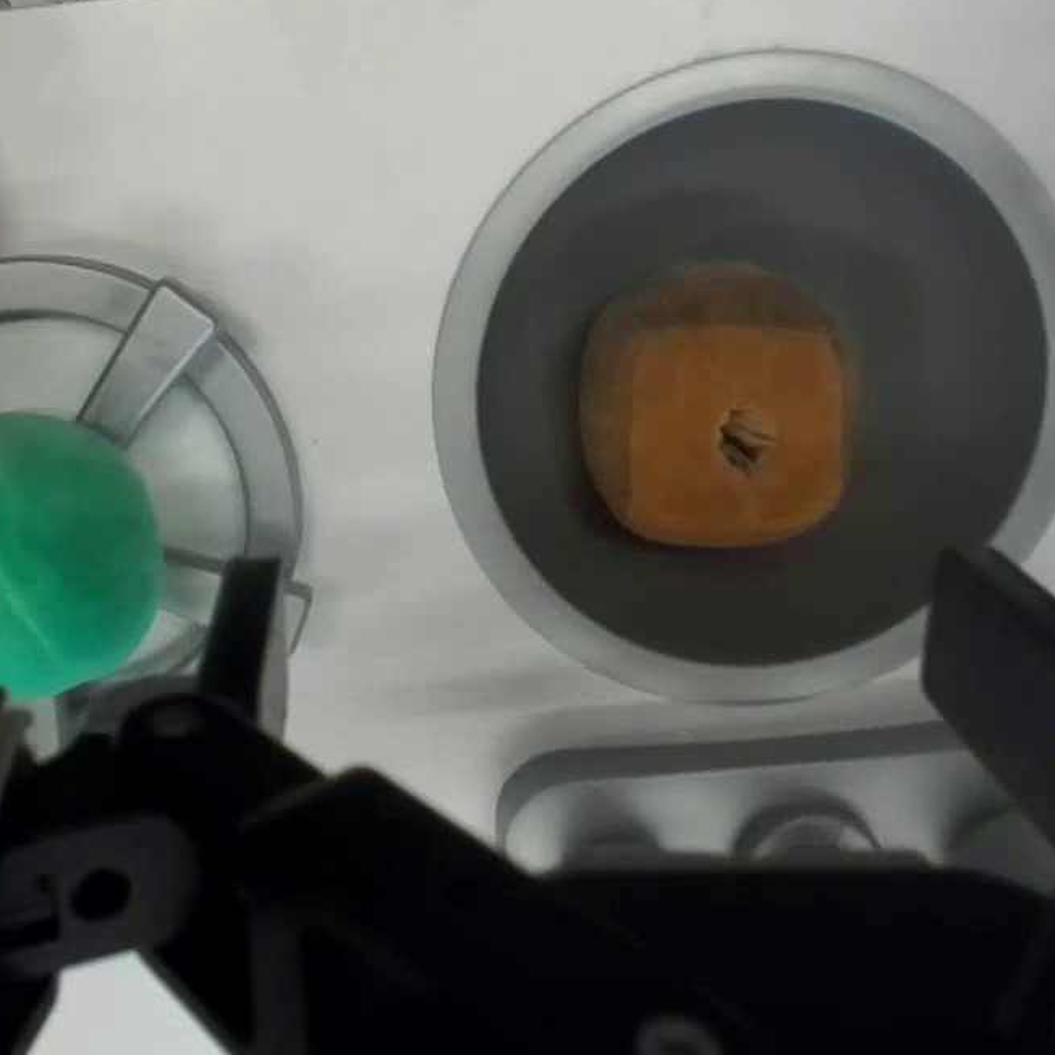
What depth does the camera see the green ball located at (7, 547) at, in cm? 23.7 cm
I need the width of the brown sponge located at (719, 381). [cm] 6.7 cm
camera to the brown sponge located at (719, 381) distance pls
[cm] 29.9 cm
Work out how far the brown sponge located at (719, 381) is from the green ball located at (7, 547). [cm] 17.5 cm
